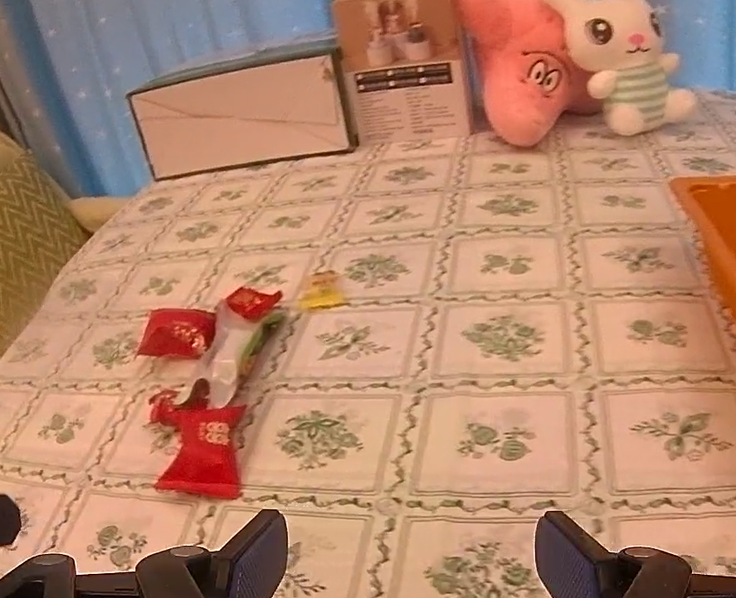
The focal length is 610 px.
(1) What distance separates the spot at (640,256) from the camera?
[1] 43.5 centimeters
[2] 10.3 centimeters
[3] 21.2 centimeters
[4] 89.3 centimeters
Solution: 1
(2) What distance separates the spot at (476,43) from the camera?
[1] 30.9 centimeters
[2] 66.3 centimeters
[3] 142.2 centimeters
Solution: 2
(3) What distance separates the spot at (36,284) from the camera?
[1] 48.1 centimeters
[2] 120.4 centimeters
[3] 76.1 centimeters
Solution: 2
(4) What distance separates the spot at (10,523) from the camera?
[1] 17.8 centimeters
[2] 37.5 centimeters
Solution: 1
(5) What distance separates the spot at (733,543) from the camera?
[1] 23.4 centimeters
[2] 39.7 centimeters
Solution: 1
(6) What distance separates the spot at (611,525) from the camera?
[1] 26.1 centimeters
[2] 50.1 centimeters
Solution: 1
